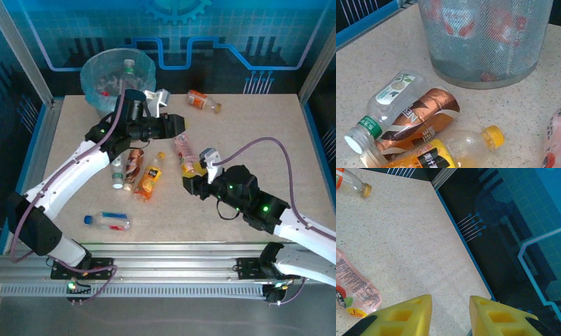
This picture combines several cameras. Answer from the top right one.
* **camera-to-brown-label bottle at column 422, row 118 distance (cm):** 39.8
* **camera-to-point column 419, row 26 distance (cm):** 71.9
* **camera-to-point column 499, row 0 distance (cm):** 41.1
